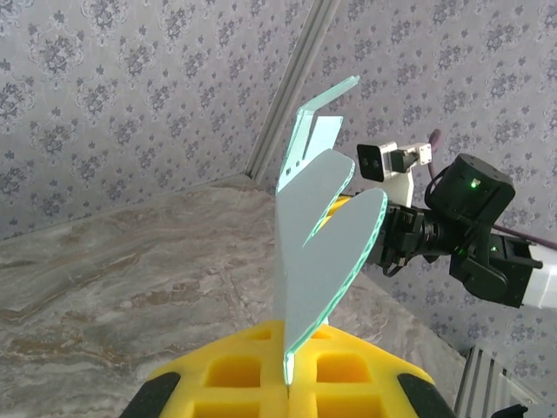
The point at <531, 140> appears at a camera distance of 63.0 cm.
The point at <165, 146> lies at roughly 70.4 cm from the camera.
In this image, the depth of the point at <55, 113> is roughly 49.0 cm.
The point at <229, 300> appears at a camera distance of 61.9 cm.
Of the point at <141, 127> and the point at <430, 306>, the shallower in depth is the point at <141, 127>.
